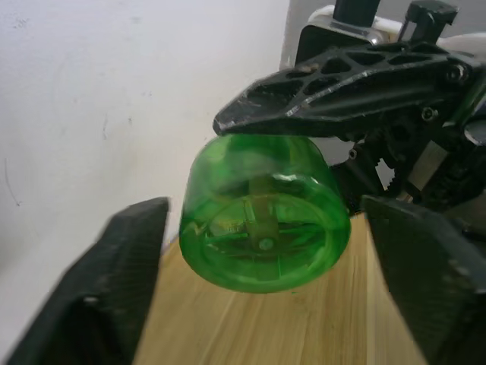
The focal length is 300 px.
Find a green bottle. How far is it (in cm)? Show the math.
Pixel: (263, 228)
Edge pixels: (182, 211), (347, 216)
Apparent size = √((347 - 182)² + (216 - 211)²) = 165 px
True size ≈ 5.4 cm
Distance from the camera = focal length × true size / apparent size = 300 × 5.4 / 165 = 9.8 cm
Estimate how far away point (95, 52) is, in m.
0.212
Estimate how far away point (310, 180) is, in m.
0.087
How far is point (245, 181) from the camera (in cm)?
8.8
